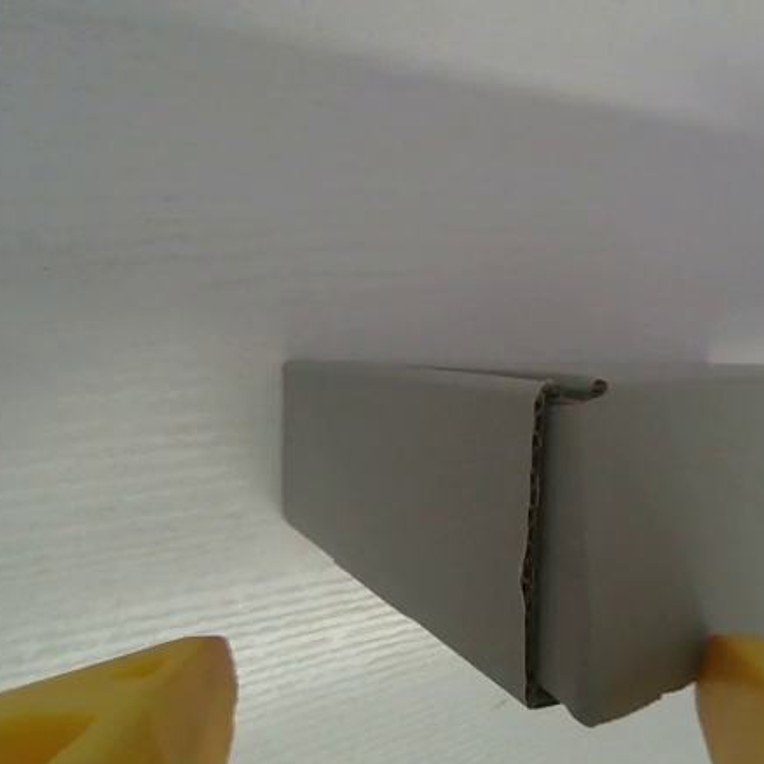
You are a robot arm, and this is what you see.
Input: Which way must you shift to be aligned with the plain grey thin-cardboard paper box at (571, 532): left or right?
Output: Right
